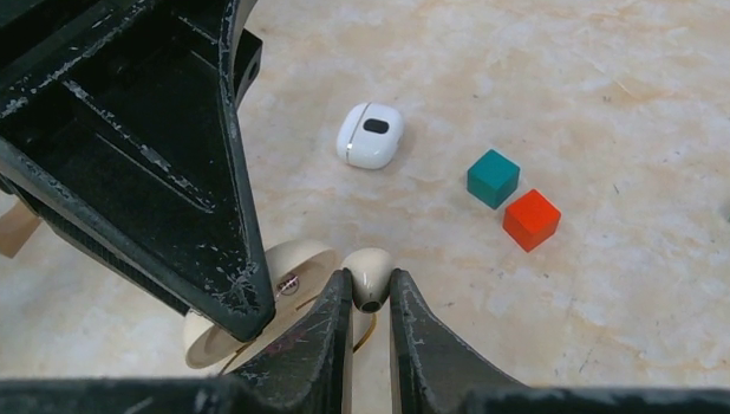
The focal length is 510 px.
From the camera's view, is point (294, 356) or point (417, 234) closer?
point (294, 356)

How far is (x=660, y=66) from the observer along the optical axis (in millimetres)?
398

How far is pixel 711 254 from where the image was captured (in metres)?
0.310

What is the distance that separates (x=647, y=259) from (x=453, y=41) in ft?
0.798

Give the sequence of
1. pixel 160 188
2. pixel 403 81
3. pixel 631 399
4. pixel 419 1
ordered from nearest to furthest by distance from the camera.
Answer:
pixel 631 399
pixel 160 188
pixel 403 81
pixel 419 1

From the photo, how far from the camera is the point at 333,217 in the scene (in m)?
0.365

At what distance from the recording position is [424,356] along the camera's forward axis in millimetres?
85

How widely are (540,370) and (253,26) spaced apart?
39.6 centimetres

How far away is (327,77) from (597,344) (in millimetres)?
296

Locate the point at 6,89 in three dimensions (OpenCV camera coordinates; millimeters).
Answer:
(-84, -28, 123)

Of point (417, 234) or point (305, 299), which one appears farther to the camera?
point (417, 234)

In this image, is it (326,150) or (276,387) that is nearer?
(276,387)

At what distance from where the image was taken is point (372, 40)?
460mm

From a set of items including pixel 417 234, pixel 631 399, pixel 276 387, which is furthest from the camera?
pixel 417 234

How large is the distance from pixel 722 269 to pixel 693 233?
0.090ft

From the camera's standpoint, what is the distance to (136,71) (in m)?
0.147

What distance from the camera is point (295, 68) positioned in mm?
454

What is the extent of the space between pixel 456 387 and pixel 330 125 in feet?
1.163

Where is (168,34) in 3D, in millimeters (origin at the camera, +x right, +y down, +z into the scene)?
(-57, -50, 152)

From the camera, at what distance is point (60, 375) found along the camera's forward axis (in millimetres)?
330

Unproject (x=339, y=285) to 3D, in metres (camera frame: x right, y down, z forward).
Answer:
(-0.006, 0.020, 0.128)

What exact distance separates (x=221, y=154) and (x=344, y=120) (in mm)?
273

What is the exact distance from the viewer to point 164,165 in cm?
13.8
